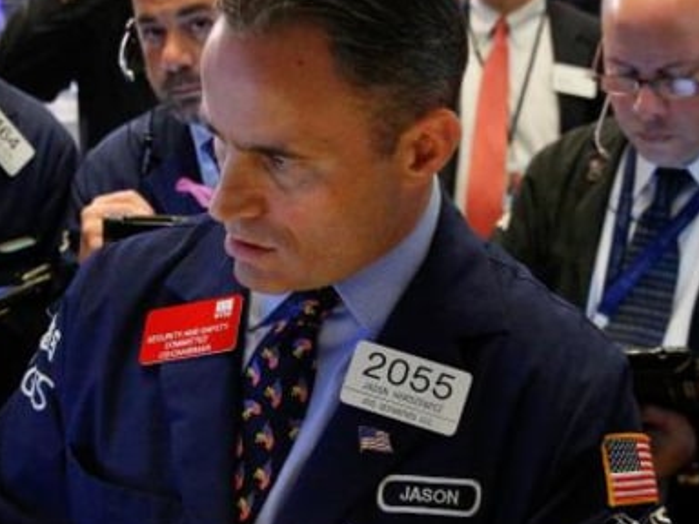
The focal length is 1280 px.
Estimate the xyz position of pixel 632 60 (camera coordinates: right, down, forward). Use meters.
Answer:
(0.50, -0.36, 2.22)

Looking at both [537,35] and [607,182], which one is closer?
[607,182]

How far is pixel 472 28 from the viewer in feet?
11.2

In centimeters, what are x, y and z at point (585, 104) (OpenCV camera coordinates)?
(60, -40, 322)

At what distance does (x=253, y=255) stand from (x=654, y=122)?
108 centimetres

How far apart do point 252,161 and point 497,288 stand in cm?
30

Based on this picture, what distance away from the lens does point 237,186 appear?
1310 millimetres

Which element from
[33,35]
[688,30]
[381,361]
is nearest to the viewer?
[381,361]

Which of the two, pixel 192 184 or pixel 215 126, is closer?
pixel 215 126

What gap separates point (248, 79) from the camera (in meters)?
1.28

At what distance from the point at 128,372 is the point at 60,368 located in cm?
10

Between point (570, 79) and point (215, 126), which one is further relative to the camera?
point (570, 79)

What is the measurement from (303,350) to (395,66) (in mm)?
323

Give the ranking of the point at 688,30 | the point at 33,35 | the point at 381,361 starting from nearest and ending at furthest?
the point at 381,361
the point at 688,30
the point at 33,35

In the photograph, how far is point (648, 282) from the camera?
222 centimetres

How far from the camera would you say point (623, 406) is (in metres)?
1.32

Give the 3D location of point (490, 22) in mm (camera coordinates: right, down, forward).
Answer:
(372, -633, 3355)

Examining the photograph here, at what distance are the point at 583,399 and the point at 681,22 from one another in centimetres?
109

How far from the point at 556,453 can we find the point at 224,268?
0.44 metres

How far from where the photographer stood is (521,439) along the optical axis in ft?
4.22

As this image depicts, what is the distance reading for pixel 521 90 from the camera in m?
3.27

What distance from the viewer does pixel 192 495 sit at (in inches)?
52.5

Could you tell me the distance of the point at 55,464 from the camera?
4.83ft
